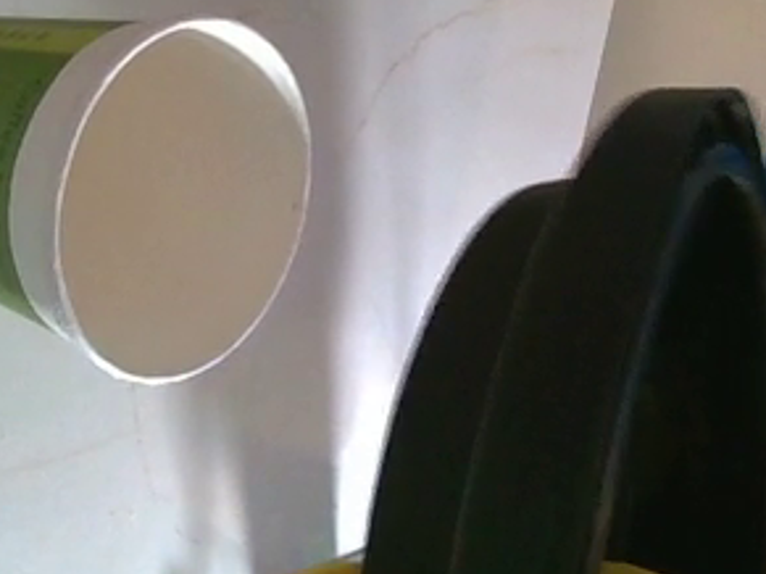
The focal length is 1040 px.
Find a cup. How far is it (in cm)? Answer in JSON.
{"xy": [101, 177], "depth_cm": 24.7}
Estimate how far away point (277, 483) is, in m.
0.51
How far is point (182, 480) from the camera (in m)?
0.44
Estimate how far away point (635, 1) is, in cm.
82.9
